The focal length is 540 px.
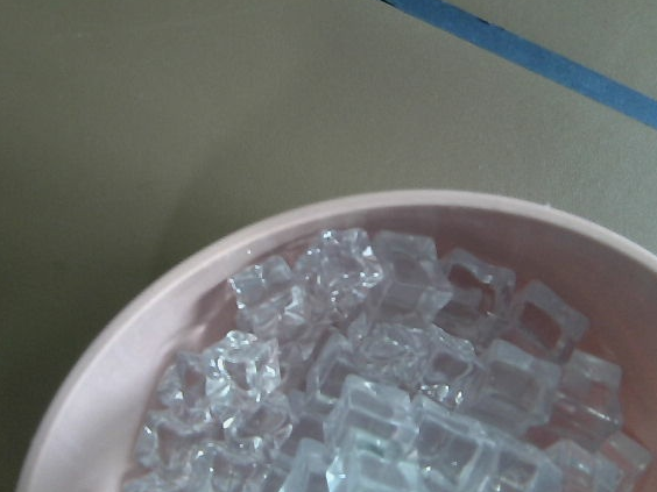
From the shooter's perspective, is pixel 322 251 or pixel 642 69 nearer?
pixel 322 251

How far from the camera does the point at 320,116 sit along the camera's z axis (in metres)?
0.216

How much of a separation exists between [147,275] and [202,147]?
0.058m

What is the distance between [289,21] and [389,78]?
4.6 centimetres

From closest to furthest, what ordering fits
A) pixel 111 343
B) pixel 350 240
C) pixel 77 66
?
pixel 111 343, pixel 350 240, pixel 77 66

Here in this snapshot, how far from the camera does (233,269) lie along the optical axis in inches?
6.15

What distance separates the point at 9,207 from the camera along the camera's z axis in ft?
0.711

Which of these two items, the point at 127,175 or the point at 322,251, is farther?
the point at 127,175

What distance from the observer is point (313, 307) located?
0.558 feet

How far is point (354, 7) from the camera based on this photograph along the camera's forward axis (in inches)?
8.33

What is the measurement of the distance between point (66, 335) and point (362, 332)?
131 mm

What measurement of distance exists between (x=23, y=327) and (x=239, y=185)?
0.108 meters

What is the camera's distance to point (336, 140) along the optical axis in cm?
21.7

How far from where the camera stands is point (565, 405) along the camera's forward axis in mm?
177

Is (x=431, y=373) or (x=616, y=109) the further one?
(x=616, y=109)

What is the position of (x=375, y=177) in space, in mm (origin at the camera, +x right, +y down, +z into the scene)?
(19, -28, 219)

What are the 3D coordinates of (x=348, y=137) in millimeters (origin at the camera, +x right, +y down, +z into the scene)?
(8, -44, 217)

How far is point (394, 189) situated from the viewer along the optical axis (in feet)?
0.724

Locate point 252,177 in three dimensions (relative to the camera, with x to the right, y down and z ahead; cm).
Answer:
(-3.1, -2.8, 21.8)

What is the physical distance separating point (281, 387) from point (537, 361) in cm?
8.4

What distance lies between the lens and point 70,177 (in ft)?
0.709

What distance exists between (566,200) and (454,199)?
4.77 inches

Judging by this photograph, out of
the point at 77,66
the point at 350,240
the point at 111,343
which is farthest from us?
the point at 77,66
